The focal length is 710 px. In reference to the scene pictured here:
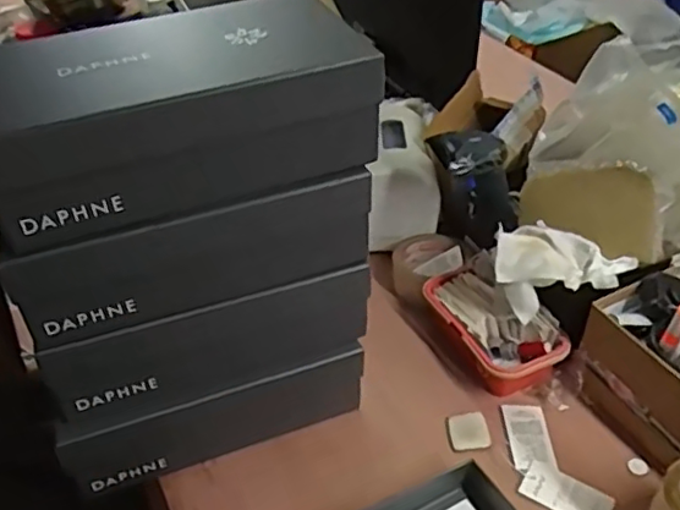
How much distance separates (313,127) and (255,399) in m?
0.28

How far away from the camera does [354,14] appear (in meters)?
1.03

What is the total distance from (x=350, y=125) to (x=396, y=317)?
1.148ft

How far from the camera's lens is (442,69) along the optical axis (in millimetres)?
1181

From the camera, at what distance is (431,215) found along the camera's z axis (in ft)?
3.00

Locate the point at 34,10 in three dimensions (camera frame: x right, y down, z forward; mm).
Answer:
(-554, -444, 1271)

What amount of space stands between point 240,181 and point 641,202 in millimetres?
446

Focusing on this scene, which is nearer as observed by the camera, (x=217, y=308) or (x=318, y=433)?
(x=217, y=308)

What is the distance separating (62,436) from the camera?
0.61m

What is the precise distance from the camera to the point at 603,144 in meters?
0.78

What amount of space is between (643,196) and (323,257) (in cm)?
36.3

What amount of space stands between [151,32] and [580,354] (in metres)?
0.53

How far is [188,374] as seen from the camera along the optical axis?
637mm

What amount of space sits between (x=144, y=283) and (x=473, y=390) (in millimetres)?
384

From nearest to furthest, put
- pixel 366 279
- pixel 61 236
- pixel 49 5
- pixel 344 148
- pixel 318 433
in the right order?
pixel 61 236, pixel 344 148, pixel 366 279, pixel 318 433, pixel 49 5

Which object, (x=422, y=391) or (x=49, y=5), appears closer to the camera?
(x=422, y=391)

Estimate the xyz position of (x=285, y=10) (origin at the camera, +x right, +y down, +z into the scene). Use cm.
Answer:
(-4.5, -20.1, 58.6)

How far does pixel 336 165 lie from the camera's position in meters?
0.57

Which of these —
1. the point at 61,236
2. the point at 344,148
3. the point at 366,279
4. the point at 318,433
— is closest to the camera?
the point at 61,236

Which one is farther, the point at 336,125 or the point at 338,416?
the point at 338,416

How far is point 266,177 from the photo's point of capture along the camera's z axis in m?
0.55

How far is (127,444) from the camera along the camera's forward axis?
0.64m

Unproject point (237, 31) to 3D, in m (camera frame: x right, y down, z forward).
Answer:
(-0.081, -0.176, 0.559)
